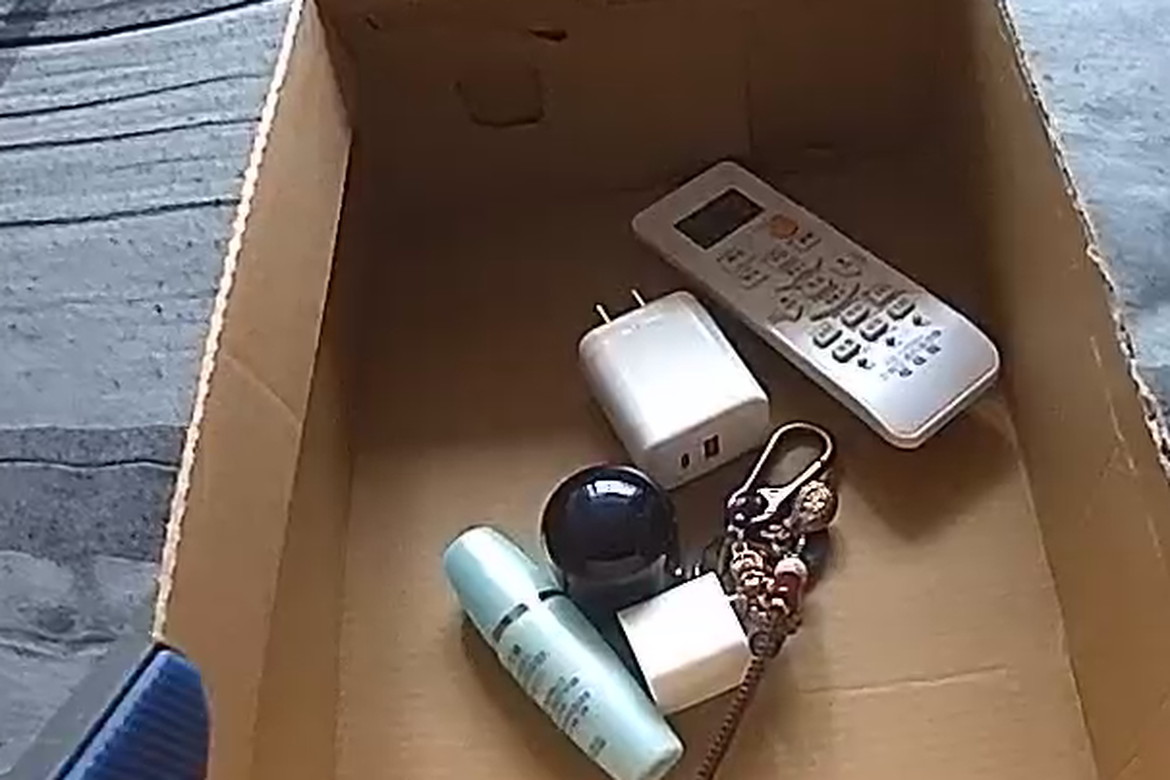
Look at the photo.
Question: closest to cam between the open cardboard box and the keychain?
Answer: the open cardboard box

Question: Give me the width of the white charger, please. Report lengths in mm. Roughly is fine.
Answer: about 44 millimeters

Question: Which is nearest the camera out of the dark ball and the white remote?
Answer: the dark ball

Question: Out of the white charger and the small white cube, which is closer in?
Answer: the small white cube

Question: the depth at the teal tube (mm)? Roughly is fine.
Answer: about 301 millimeters

